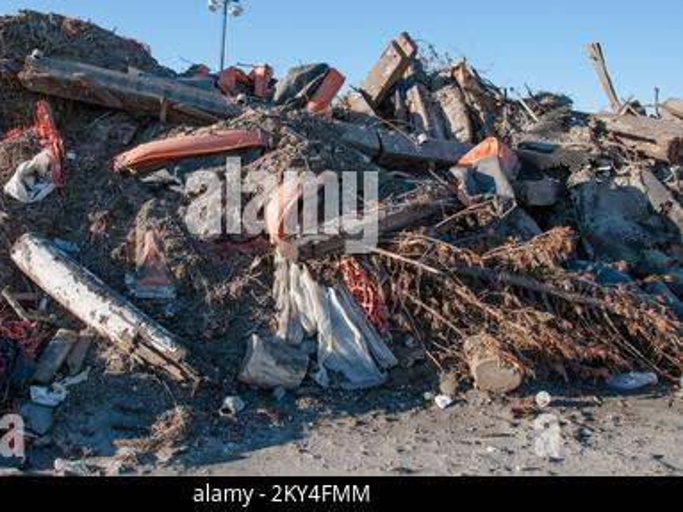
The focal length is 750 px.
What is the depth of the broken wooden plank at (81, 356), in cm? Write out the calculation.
Endpoints: (87, 331), (69, 376)
Physical size: about 34.0 cm
Apparent size = sqrt((87 - 69)^2 + (376 - 331)^2) = 48 px
Depth = focal length * physical size / apparent size = 750 * 34.0 / 48 = 531.2 cm
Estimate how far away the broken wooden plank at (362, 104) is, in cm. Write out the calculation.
Endpoints: (348, 93), (376, 115)
Physical size: about 40.8 cm
Apparent size = sqrt((376 - 348)^2 + (115 - 93)^2) = 36 px
Depth = focal length * physical size / apparent size = 750 * 40.8 / 36 = 850.0 cm
